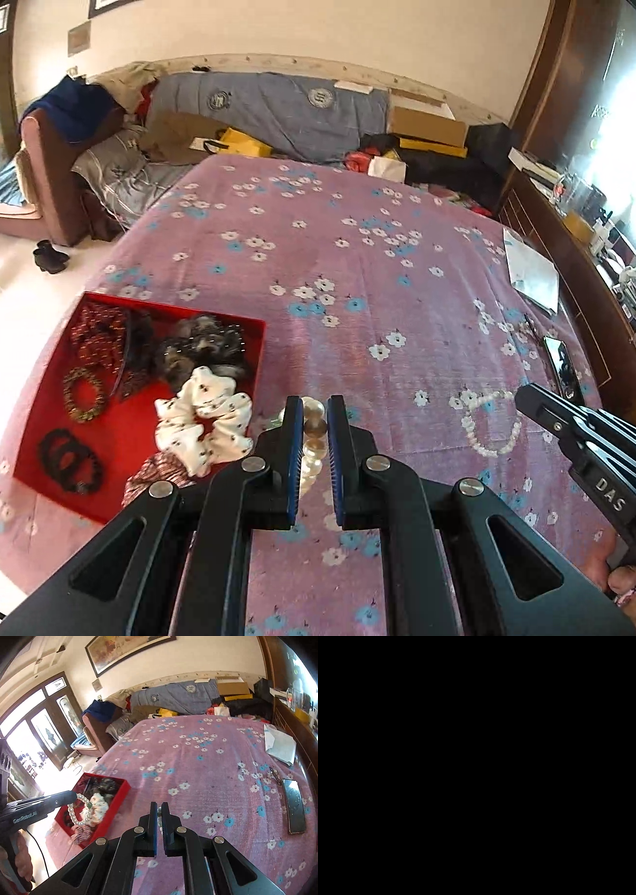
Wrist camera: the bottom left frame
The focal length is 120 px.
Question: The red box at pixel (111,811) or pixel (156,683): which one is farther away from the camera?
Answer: Pixel (156,683).

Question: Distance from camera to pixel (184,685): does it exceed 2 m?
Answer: No.

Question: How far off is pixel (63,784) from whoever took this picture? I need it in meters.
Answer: Approx. 2.142 m.

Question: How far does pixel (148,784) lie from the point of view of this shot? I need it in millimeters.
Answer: Approx. 356 mm.

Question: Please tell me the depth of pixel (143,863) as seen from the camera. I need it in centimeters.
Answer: Approx. 20.3 cm.

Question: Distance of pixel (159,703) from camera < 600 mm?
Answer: No.

